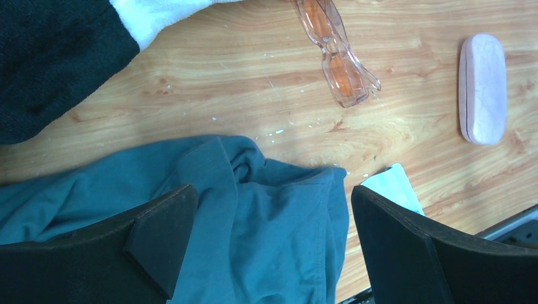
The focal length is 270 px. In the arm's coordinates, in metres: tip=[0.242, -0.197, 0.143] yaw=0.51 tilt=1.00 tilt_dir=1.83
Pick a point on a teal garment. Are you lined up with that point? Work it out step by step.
Teal garment: at (264, 256)
Where the gripper would land if it went straight down: (236, 184)
Error right in the image ≈ 0.031 m
Error up in the image ≈ -0.065 m
Image right, in the arm's axes = (cos(yaw), sin(yaw)) = (cos(0.51), sin(0.51)) = (0.873, 0.488)
Image up, in the arm's axes = (-sin(yaw), cos(yaw)) = (-0.488, 0.873)
Move = error right · image right + error up · image up = 0.031 · (0.873, 0.488) + (-0.065) · (-0.488, 0.873) = (0.059, -0.042) m
Target = tip + move = (0.242, -0.197) + (0.059, -0.042) = (0.301, -0.239) m
Length of the move = √(0.059² + (-0.042)²) = 0.072 m
Lined up (within 0.02 m)? 0.072 ≥ 0.02, so no
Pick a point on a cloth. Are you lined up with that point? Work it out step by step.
Cloth: at (72, 41)
Where the gripper would land if it went straight down: (236, 184)
Error right in the image ≈ -0.106 m
Error up in the image ≈ 0.077 m
Image right, in the arm's axes = (cos(yaw), sin(yaw)) = (cos(0.51), sin(0.51)) = (0.873, 0.488)
Image up, in the arm's axes = (-sin(yaw), cos(yaw)) = (-0.488, 0.873)
Move = error right · image right + error up · image up = -0.106 · (0.873, 0.488) + 0.077 · (-0.488, 0.873) = (-0.130, 0.015) m
Target = tip + move = (0.242, -0.197) + (-0.130, 0.015) = (0.112, -0.182) m
Length of the move = √((-0.130)² + 0.015²) = 0.131 m
Lined up (within 0.02 m)? 0.131 ≥ 0.02, so no
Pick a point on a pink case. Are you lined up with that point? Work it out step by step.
Pink case: at (483, 64)
Where the gripper would land if it went straight down: (236, 184)
Error right in the image ≈ 0.344 m
Error up in the image ≈ 0.166 m
Image right, in the arm's axes = (cos(yaw), sin(yaw)) = (cos(0.51), sin(0.51)) = (0.873, 0.488)
Image up, in the arm's axes = (-sin(yaw), cos(yaw)) = (-0.488, 0.873)
Move = error right · image right + error up · image up = 0.344 · (0.873, 0.488) + 0.166 · (-0.488, 0.873) = (0.219, 0.313) m
Target = tip + move = (0.242, -0.197) + (0.219, 0.313) = (0.461, 0.116) m
Length of the move = √(0.219² + 0.313²) = 0.382 m
Lined up (within 0.02 m)? 0.382 ≥ 0.02, so no
